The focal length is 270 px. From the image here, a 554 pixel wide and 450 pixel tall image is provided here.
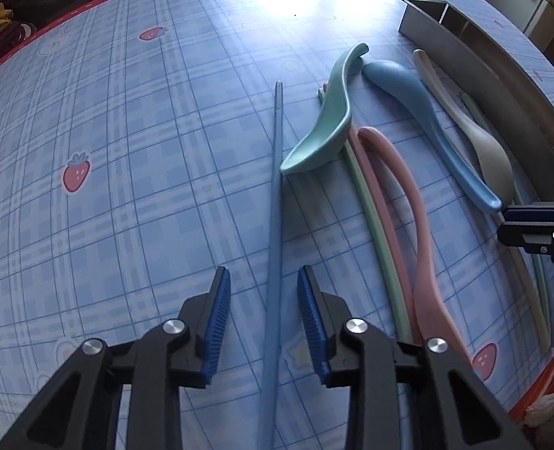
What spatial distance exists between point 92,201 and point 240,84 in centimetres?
12.6

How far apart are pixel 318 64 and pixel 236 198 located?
127 mm

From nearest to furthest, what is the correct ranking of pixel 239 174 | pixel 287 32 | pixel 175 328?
pixel 175 328 → pixel 239 174 → pixel 287 32

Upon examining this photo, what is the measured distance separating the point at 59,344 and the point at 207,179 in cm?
13.6

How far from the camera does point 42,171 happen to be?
144 millimetres

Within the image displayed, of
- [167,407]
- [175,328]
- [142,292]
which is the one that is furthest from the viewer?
[142,292]

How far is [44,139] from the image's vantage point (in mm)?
153

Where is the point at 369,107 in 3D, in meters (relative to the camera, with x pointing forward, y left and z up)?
(0.169, -0.066, 0.081)

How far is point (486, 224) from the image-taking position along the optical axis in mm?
145

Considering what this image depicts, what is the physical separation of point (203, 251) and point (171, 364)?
0.073m

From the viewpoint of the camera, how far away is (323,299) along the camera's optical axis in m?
0.096

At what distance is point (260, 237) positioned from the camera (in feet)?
0.449

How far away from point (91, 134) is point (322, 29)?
8.49 inches

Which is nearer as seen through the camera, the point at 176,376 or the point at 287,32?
the point at 176,376

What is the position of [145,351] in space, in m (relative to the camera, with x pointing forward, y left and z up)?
(0.065, 0.037, -0.036)

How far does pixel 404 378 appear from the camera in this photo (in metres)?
0.067

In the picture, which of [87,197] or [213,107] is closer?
[87,197]

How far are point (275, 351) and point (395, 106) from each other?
0.177 meters

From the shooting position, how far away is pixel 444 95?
173 mm

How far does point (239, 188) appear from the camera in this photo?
14.5 cm

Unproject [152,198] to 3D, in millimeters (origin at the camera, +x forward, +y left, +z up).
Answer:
(141, 70, 14)

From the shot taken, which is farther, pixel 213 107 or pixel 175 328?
pixel 213 107

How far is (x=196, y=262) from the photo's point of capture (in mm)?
131
